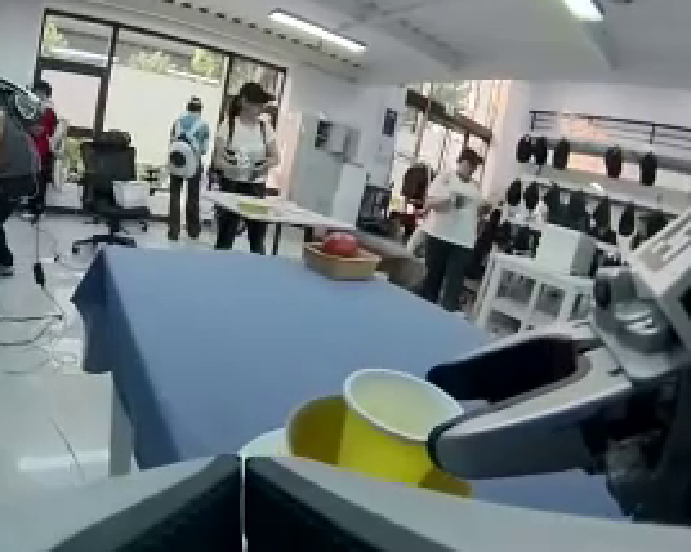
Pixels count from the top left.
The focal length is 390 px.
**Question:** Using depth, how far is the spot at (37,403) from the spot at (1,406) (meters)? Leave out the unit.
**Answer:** 0.14

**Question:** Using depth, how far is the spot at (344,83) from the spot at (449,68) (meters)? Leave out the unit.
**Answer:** 1.54

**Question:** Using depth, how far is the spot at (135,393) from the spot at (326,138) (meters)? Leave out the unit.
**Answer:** 5.51

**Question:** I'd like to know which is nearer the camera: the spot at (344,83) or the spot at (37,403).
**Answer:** spot at (37,403)

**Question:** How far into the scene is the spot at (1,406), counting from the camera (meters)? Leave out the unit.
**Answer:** 1.03

